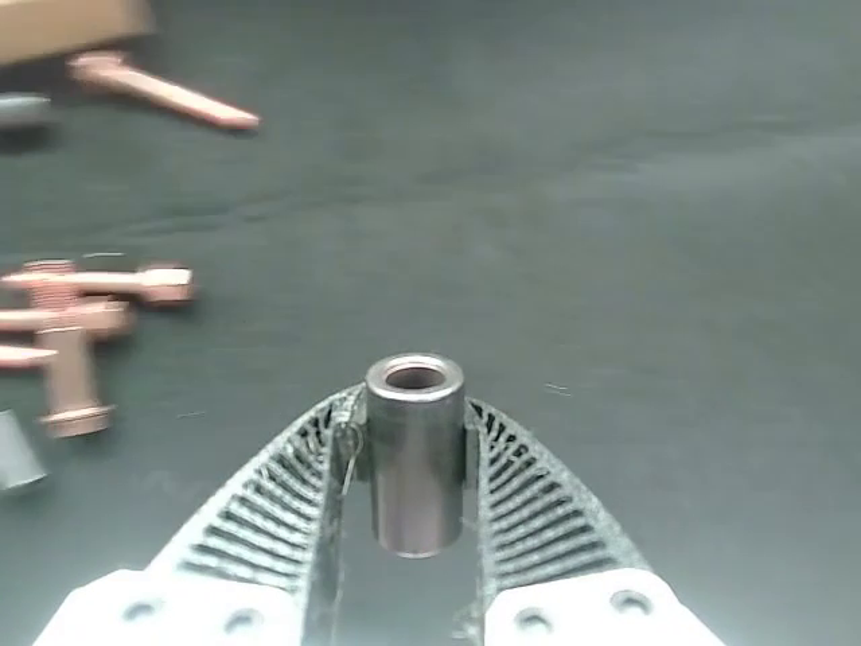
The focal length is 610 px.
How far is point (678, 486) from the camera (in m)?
0.277
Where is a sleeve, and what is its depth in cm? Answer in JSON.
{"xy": [416, 470], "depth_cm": 11.9}
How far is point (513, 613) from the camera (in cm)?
7.5
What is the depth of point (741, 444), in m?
0.280
